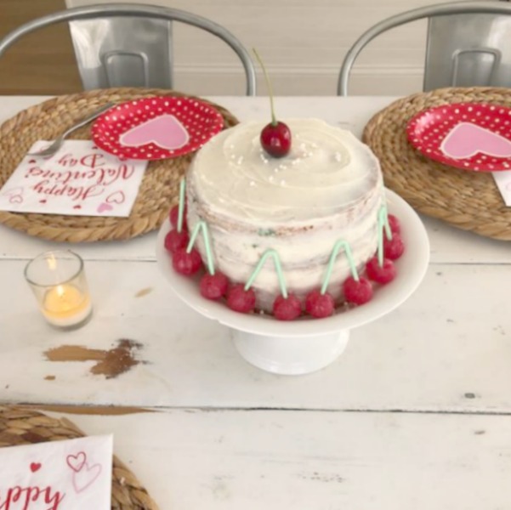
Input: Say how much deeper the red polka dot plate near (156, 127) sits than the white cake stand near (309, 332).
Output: About 390 millimeters
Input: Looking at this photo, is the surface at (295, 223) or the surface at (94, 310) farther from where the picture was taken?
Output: The surface at (94, 310)
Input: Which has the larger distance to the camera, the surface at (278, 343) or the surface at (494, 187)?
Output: The surface at (494, 187)
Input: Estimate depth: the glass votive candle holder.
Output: About 1013 millimeters
